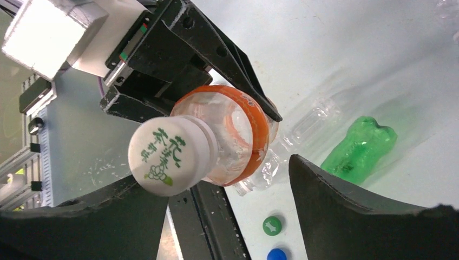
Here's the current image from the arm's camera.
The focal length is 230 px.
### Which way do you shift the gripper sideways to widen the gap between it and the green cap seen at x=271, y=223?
left

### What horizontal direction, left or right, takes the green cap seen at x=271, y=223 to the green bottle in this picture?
right

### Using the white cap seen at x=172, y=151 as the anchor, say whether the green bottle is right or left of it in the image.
right

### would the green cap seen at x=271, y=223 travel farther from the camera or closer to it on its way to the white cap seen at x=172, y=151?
closer

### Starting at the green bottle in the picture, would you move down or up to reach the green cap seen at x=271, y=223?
down

